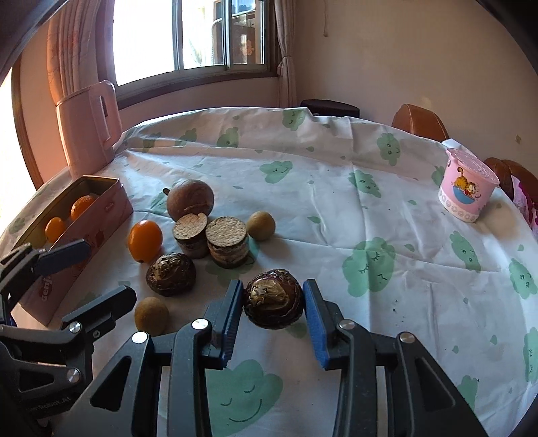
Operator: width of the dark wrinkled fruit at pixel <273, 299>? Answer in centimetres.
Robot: Roughly 3.4 centimetres
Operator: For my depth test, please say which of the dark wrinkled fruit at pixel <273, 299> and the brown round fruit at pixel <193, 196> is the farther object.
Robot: The brown round fruit
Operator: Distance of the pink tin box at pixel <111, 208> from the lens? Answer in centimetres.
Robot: Roughly 18.6 centimetres
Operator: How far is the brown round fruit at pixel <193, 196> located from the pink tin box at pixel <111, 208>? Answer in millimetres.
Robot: Roughly 118 millimetres
